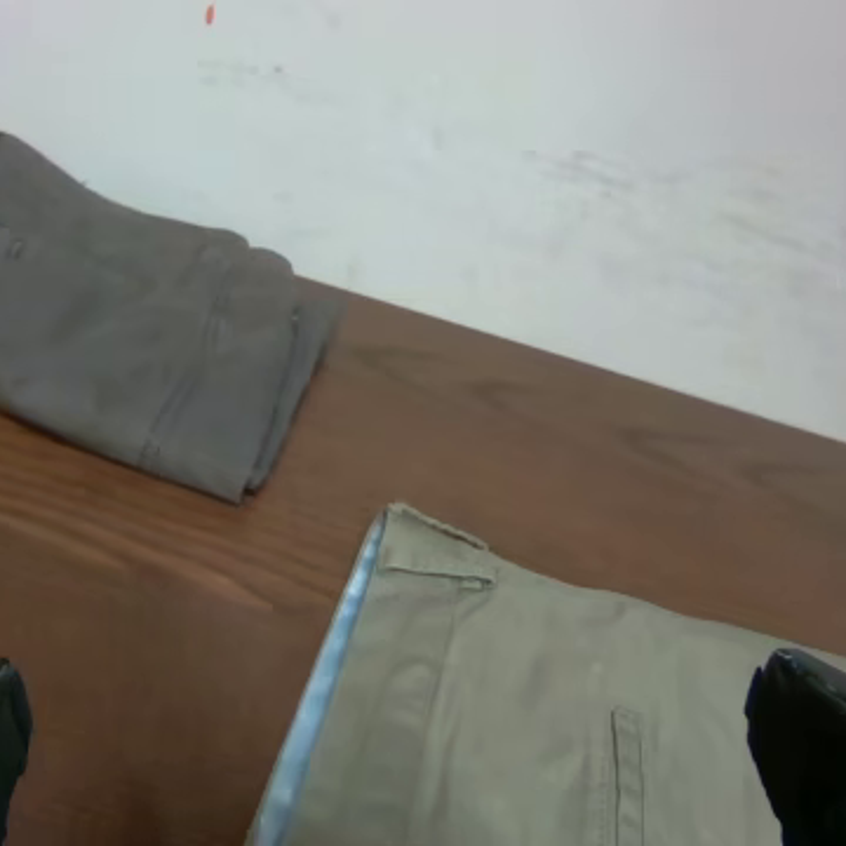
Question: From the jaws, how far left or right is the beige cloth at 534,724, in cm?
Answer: 5.6 right

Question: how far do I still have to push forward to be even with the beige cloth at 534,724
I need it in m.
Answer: 0.143

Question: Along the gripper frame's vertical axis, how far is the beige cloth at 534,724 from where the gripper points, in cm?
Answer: 16.2 down

